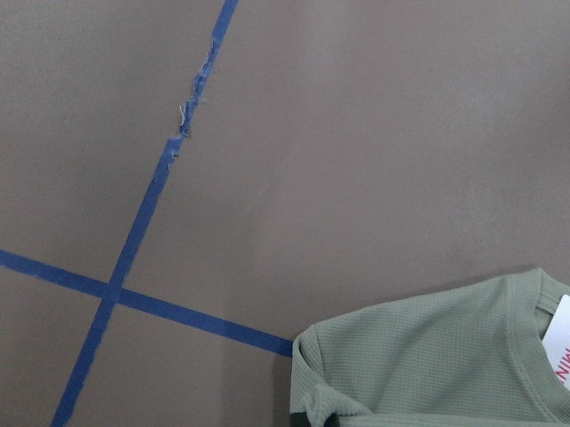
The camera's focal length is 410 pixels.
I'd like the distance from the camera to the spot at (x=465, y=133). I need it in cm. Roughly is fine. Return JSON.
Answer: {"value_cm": 32}
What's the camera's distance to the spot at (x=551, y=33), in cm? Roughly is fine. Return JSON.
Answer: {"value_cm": 35}
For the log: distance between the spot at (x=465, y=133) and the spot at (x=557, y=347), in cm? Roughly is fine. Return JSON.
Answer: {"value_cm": 16}
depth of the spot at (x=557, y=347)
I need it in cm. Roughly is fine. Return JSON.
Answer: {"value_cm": 28}
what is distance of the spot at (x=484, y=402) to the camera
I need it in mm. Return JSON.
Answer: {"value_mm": 264}
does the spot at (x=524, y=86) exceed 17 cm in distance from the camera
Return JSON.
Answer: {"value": true}
